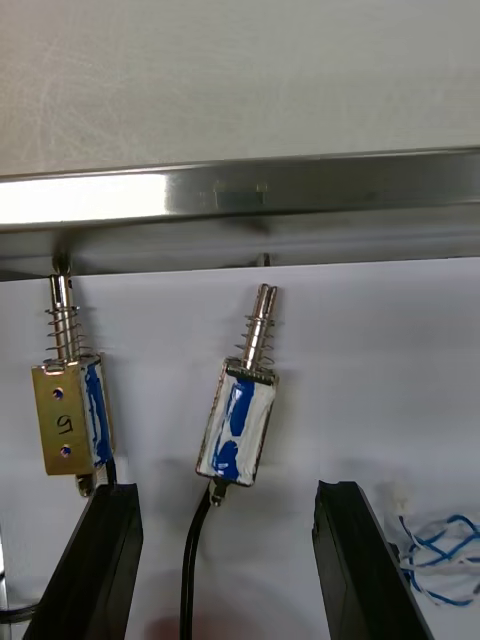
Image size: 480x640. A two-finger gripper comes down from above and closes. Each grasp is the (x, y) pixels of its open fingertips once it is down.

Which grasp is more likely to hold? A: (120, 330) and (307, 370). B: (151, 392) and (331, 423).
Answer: B

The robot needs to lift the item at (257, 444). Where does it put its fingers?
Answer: [[175, 387], [307, 420]]

